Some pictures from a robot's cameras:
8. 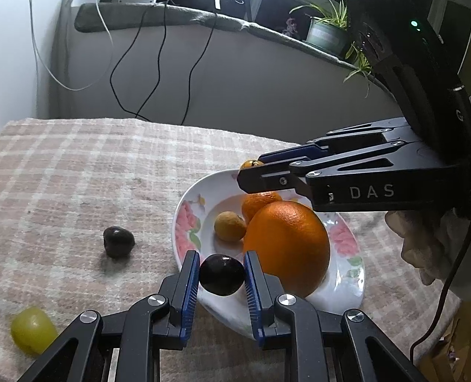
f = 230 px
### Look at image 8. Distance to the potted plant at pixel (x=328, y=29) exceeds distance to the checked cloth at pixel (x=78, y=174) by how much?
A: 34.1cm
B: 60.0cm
A

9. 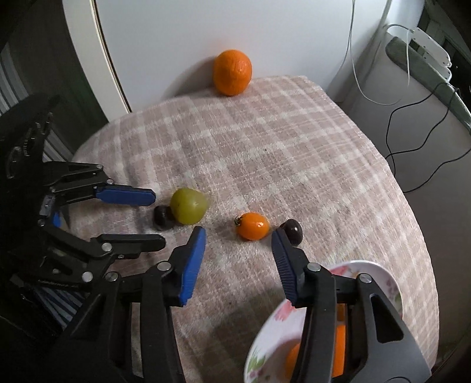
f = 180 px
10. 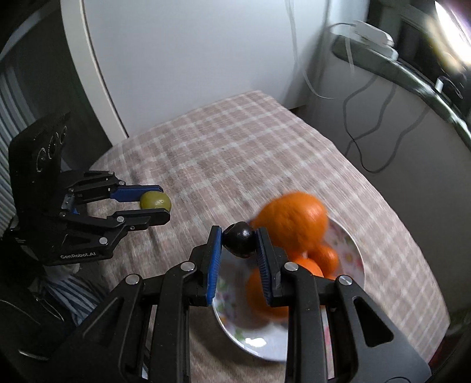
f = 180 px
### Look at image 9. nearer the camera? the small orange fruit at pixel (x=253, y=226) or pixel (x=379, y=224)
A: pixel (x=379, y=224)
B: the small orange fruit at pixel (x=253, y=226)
B

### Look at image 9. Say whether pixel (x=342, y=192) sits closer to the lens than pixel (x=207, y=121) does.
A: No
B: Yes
B

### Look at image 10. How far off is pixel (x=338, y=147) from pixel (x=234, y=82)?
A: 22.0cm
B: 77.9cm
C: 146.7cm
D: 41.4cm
D

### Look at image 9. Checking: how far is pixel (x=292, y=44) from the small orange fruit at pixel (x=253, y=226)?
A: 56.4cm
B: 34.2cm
B

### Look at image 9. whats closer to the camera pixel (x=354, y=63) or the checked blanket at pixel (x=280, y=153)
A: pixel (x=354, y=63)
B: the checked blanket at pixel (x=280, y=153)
B

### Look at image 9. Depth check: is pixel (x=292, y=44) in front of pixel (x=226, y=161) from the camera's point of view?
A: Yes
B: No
B

